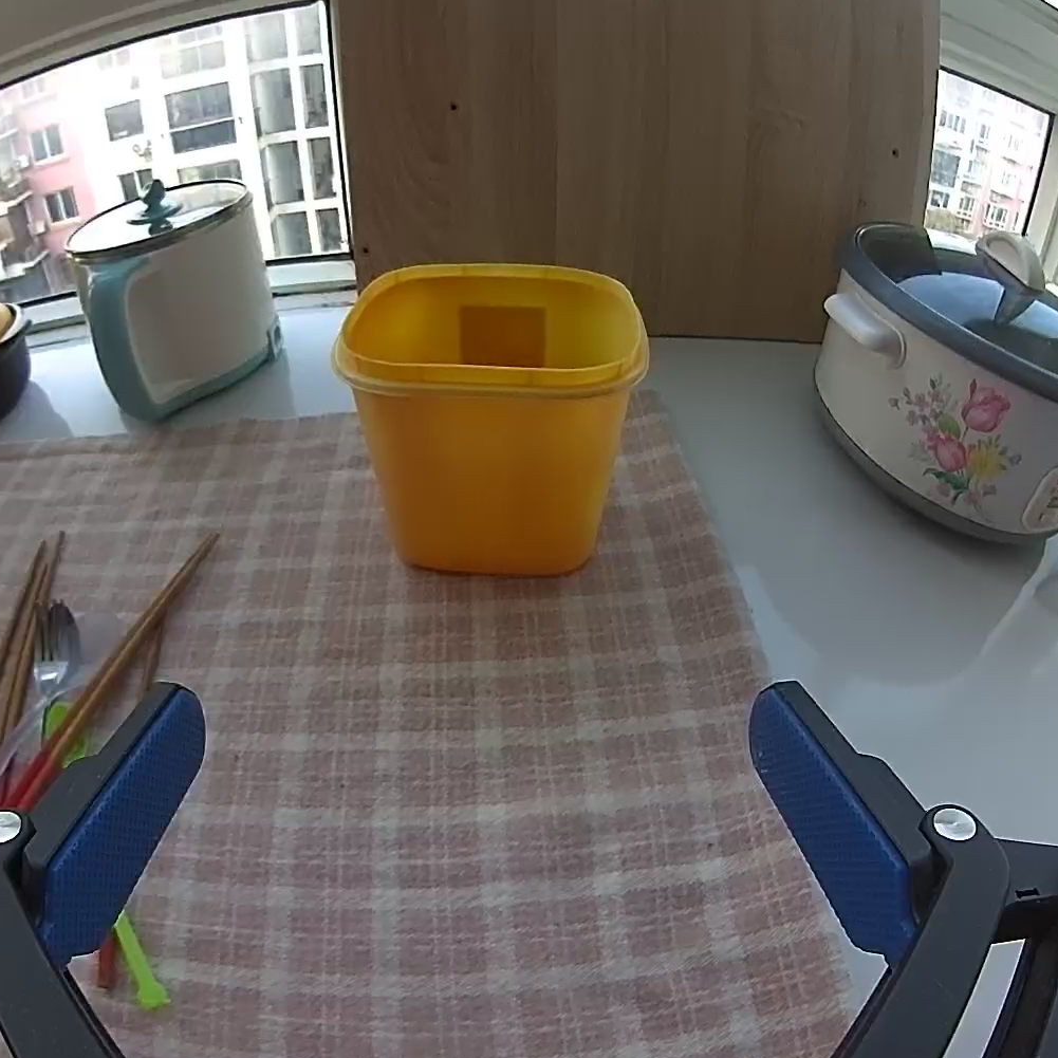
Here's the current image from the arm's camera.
Would swinging the camera left bring the flowered slow cooker closer to the middle of the image?
No
Measured horizontally, which side edge of the photo is a longer distance from the flowered slow cooker: right or left?
Left
